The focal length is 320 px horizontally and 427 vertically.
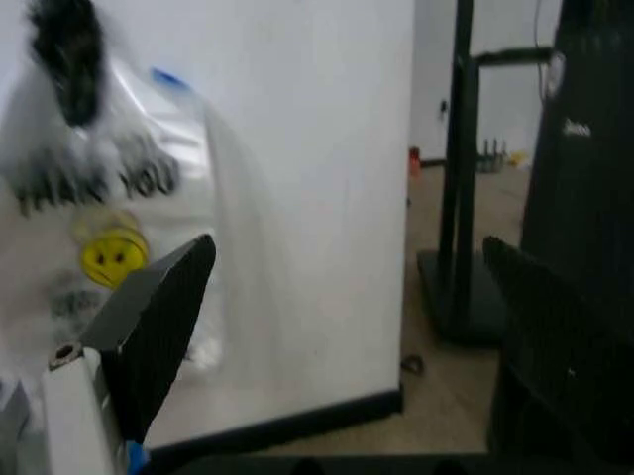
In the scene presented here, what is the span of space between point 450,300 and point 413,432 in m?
0.373

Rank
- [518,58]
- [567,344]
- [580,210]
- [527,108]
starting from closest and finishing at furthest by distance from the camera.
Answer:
[567,344] < [580,210] < [518,58] < [527,108]

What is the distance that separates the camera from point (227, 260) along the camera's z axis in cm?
55.3

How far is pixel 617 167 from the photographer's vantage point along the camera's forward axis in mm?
382

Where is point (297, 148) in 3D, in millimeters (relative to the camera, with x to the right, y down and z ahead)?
(-25, -117, 537)

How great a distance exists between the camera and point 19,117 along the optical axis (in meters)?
0.405

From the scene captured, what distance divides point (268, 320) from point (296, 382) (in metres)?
0.123

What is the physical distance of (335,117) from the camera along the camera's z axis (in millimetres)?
539

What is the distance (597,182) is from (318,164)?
0.385 meters

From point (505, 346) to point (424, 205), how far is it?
1.405m

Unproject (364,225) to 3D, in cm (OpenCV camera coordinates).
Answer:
(9.5, -2.4, 59.7)

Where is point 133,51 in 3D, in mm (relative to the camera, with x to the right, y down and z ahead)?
(-255, -204, 453)

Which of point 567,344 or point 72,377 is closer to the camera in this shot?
point 72,377

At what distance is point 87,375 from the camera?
0.063m

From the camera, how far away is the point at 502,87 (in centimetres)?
255.9

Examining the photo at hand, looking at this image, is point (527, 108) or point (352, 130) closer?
point (352, 130)

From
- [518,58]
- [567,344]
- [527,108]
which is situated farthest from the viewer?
[527,108]

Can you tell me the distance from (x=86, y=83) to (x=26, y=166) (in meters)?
0.114

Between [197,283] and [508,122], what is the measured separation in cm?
306.2

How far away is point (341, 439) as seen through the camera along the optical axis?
0.675 m

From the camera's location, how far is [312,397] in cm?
66.3

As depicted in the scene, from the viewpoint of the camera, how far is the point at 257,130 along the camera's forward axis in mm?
515
